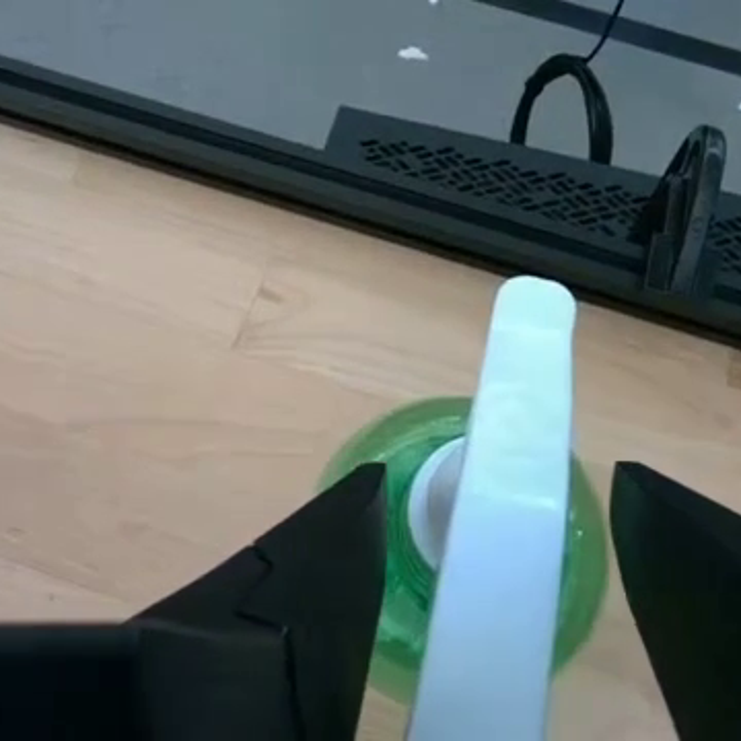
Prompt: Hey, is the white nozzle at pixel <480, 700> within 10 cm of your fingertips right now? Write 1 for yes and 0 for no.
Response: 1

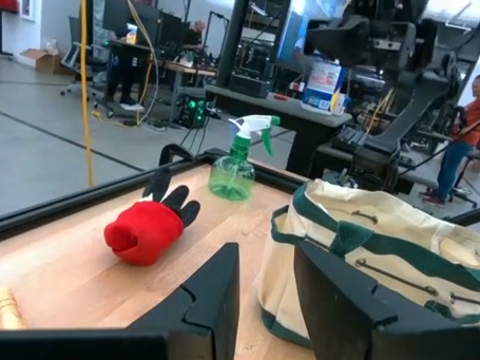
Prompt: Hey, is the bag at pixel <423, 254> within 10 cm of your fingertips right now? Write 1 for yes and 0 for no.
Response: 0

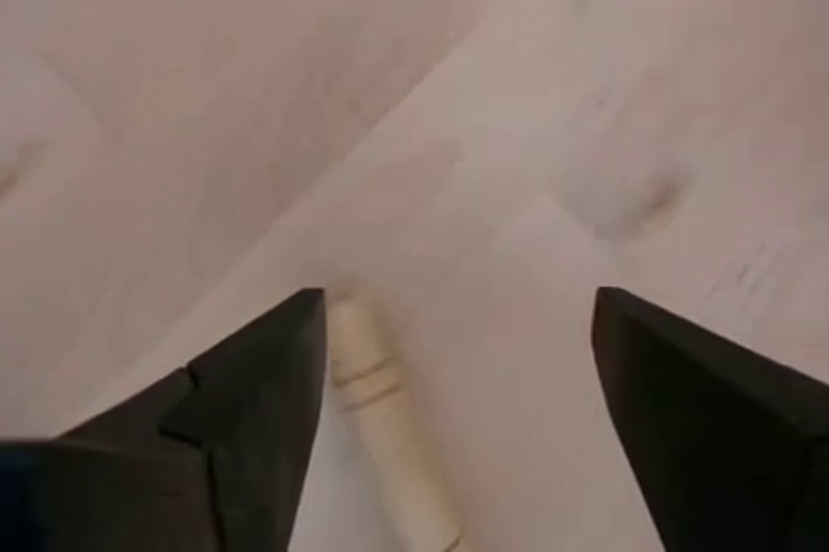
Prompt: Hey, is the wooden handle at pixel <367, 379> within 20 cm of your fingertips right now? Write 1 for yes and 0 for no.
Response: 1

